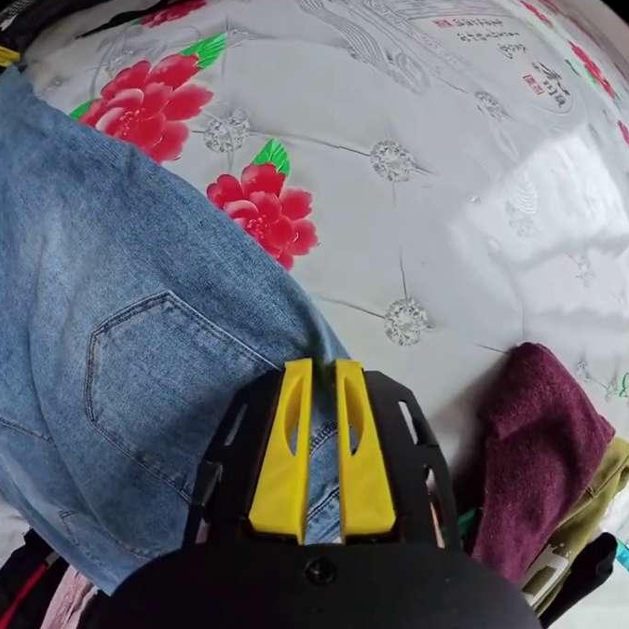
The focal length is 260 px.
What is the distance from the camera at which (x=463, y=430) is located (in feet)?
0.603

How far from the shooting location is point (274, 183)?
0.177 metres

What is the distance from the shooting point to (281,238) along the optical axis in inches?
7.08

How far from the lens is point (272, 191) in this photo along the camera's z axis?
17.8cm
